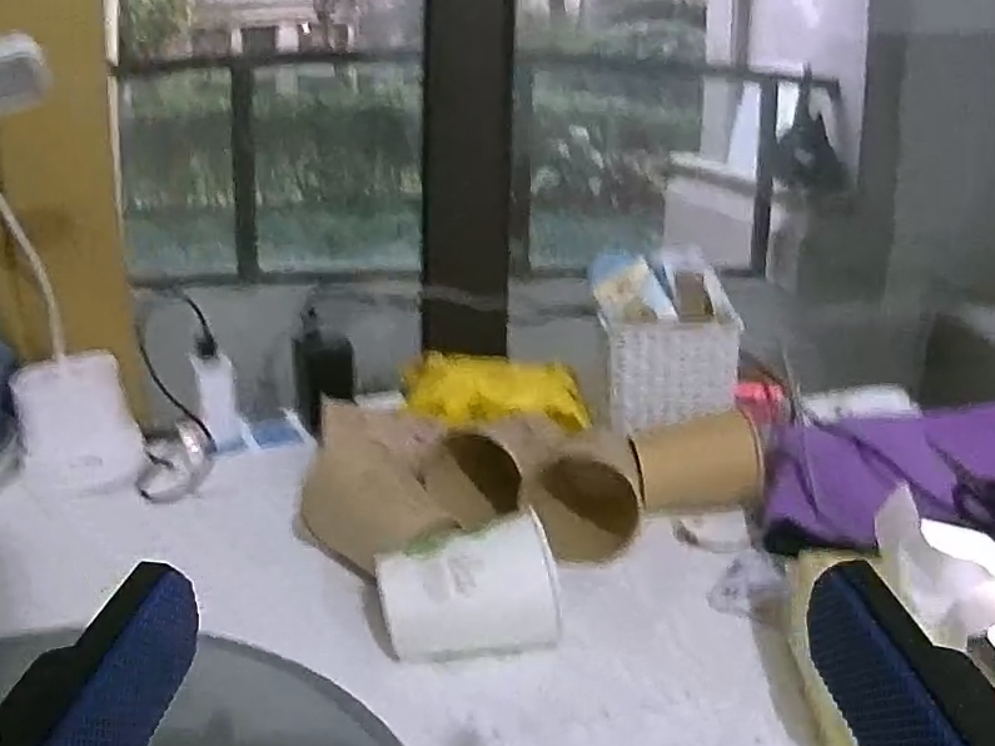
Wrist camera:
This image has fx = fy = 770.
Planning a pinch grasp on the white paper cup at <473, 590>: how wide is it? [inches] About 2.3 inches
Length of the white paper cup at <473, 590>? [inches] About 3.3 inches
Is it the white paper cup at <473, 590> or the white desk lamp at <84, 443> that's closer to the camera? The white paper cup
